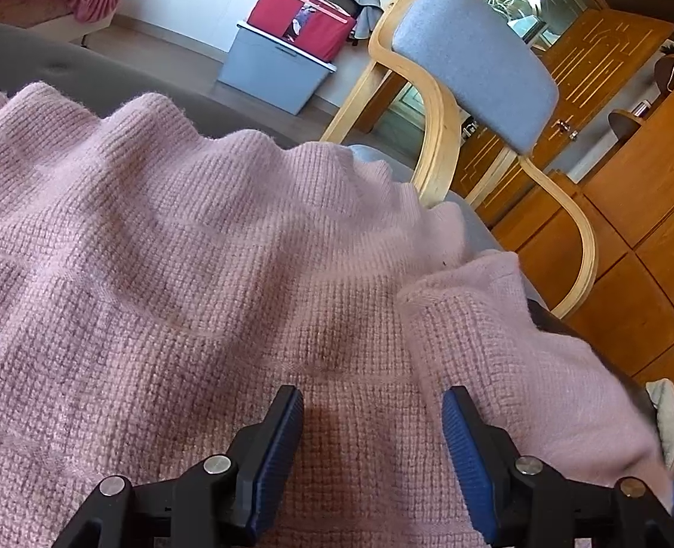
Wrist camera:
### So how far away from us is the spot at pixel (518, 234) in this picture?
57.1 in

### Depth reading at the spot at pixel (150, 99)?
7.0 in

### Can you tell me whether the spot at pixel (561, 13) or the spot at pixel (79, 349) is closer to the camera?
The spot at pixel (79, 349)

### which of the spot at pixel (233, 215) and the spot at pixel (627, 285) does the camera see from farther away
The spot at pixel (627, 285)

### How far does the camera sit from the spot at pixel (175, 177)?
6.4 in

